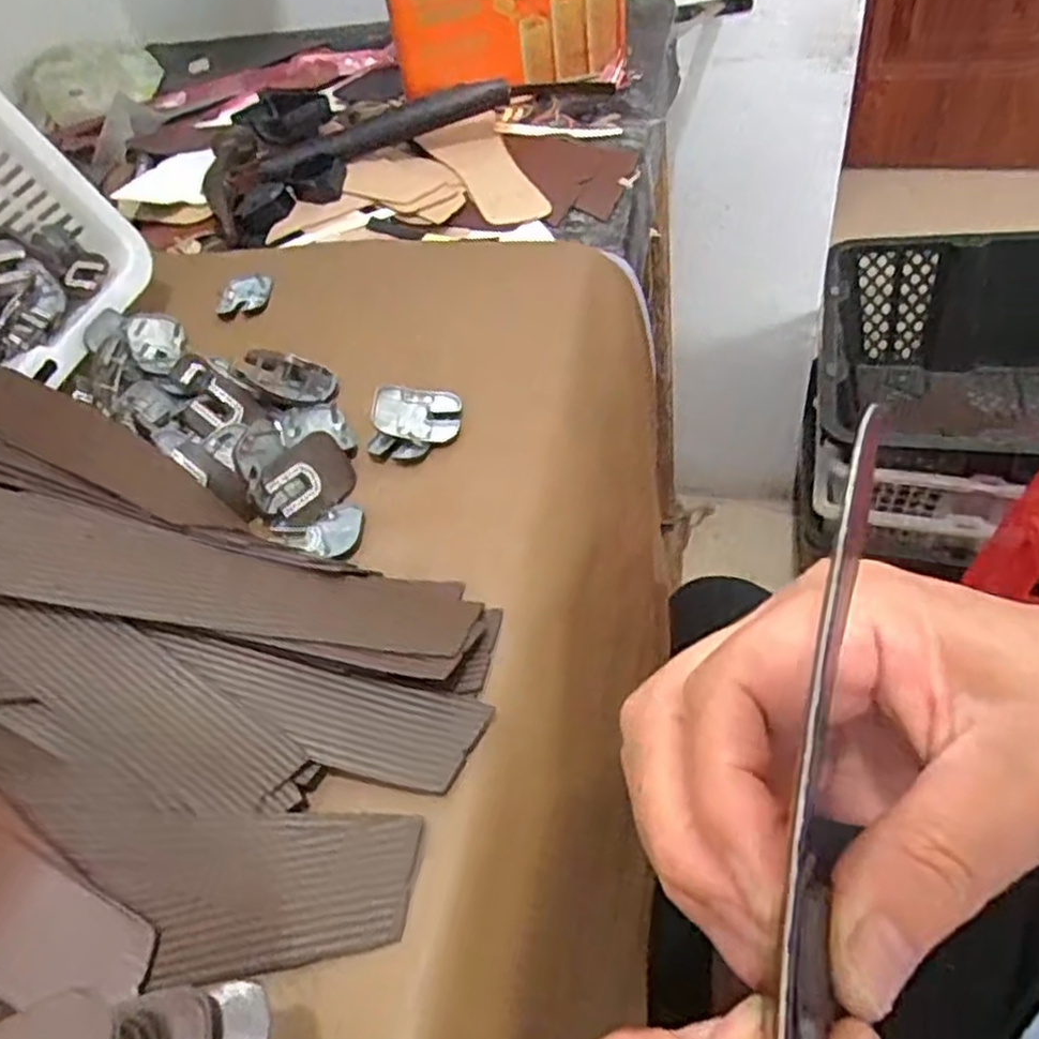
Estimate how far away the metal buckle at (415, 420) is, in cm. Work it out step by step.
Edge pixels: (371, 421), (463, 421)
Actual size ≈ 4.1 cm
Apparent size = 463 − 371 = 92 px
Focal length ≈ 800 px
Depth = focal length × actual size / apparent size = 800 × 4.1 / 92 = 35.7 cm
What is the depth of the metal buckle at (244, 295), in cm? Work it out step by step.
Edge pixels: (218, 297), (271, 297)
Actual size ≈ 3.1 cm
Apparent size = 271 − 218 = 53 px
Depth = focal length × actual size / apparent size = 800 × 3.1 / 53 = 46.8 cm
